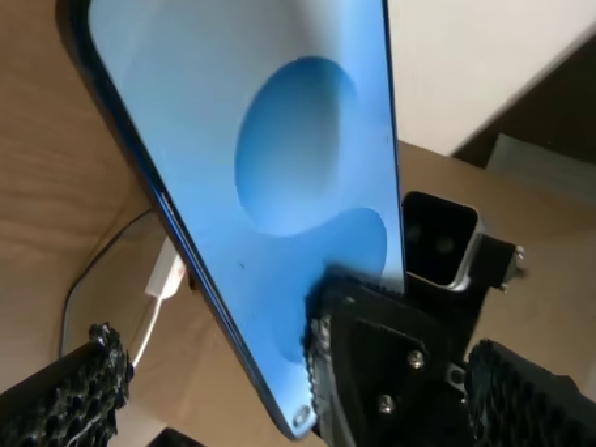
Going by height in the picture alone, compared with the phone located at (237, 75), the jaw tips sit lower.
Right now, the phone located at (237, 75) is 2.6 inches from the gripper tips.
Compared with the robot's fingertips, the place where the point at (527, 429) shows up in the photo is lower.
